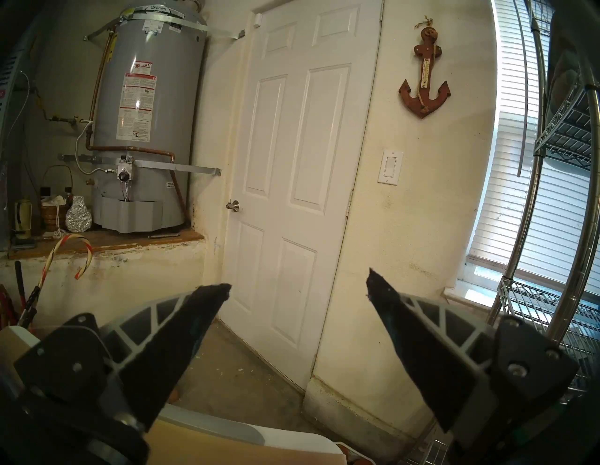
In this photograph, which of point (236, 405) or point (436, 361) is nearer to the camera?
point (436, 361)

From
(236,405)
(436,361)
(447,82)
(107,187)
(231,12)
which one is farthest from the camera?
(231,12)

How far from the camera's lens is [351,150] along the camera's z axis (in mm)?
888

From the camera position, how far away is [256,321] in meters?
1.354

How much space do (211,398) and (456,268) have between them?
123.3 cm

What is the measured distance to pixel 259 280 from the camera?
1313 millimetres

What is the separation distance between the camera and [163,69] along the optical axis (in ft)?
3.813

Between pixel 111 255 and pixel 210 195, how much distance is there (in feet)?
2.264

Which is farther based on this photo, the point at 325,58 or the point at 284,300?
the point at 284,300

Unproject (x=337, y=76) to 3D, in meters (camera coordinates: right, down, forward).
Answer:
(0.171, -0.637, 0.902)

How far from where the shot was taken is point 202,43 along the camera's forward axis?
134.6 cm

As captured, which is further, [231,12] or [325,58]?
[231,12]

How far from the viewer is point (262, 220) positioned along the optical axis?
1258 millimetres

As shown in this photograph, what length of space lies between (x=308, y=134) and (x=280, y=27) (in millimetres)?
676

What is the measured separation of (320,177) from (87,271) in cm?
127.4

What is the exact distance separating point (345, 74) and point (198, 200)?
1.251m

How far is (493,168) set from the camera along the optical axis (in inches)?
23.82

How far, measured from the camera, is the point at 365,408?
85.9cm

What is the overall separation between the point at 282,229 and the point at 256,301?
498 mm

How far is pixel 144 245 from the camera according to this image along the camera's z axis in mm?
1244

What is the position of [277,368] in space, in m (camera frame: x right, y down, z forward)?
(-0.112, 0.820, 1.264)

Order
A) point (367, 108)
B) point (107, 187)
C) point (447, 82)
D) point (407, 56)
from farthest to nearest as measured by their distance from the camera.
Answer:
point (107, 187)
point (367, 108)
point (407, 56)
point (447, 82)

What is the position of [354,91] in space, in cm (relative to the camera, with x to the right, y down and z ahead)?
(22.8, -54.0, 86.0)
